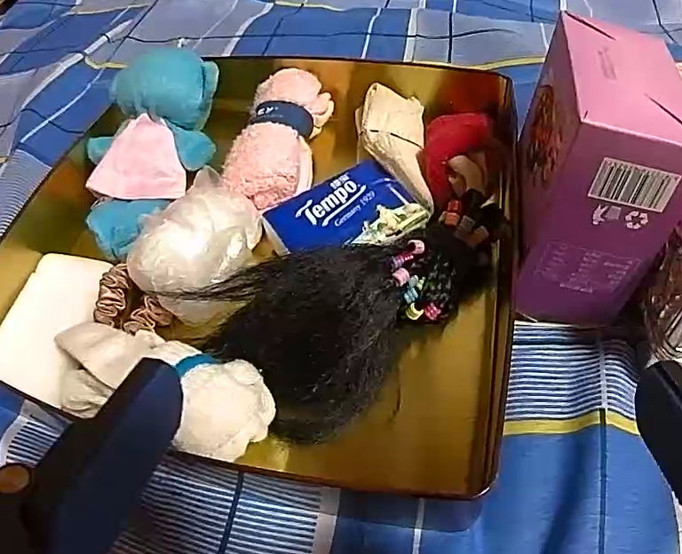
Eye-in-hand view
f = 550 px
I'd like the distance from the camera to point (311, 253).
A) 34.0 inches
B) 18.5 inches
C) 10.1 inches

C

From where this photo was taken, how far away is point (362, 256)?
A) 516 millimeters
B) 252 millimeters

B

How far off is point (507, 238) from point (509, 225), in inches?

0.3 inches

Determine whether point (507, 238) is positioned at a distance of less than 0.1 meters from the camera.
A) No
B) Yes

A

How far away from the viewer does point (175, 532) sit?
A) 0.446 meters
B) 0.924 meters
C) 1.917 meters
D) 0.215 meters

D

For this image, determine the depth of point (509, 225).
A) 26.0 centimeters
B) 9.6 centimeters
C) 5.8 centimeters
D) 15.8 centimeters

A

